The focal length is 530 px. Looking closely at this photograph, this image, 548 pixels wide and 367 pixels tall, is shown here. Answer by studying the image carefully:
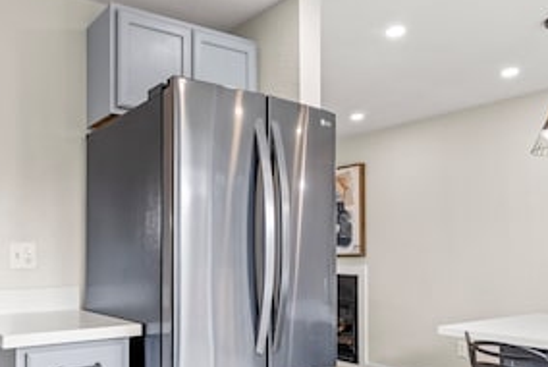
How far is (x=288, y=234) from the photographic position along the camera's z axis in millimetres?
2009

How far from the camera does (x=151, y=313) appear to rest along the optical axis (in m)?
1.84

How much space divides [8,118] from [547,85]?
3831 millimetres

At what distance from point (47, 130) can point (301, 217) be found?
1.27 metres

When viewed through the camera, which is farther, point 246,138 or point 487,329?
point 487,329

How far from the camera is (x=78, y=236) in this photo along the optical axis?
246 cm

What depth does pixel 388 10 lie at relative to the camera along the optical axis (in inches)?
119

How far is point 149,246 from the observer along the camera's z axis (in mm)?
1899

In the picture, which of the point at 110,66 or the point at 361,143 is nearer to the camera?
the point at 110,66

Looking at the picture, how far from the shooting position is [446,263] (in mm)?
4923

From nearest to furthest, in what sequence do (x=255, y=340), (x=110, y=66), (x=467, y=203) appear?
(x=255, y=340) → (x=110, y=66) → (x=467, y=203)

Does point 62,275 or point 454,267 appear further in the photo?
point 454,267

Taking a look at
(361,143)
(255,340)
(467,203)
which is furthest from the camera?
(361,143)

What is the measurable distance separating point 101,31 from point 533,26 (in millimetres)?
2388

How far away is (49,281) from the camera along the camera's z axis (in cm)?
234

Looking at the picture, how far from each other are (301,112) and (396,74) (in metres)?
2.05

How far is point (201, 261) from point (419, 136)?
3908 millimetres

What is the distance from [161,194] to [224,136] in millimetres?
306

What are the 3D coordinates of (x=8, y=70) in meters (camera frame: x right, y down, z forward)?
(-1.20, -0.50, 2.38)

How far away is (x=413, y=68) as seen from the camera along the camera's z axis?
12.9ft

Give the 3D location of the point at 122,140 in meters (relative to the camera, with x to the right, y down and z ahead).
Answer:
(-0.63, -0.17, 2.17)

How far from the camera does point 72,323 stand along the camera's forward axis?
1925mm

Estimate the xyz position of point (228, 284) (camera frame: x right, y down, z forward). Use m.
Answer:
(-0.17, 0.37, 1.86)
